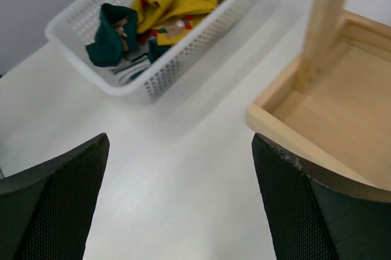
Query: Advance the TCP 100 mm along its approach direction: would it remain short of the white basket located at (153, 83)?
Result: Yes.
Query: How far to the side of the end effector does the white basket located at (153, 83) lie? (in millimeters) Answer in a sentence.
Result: I'd say 46 mm left.
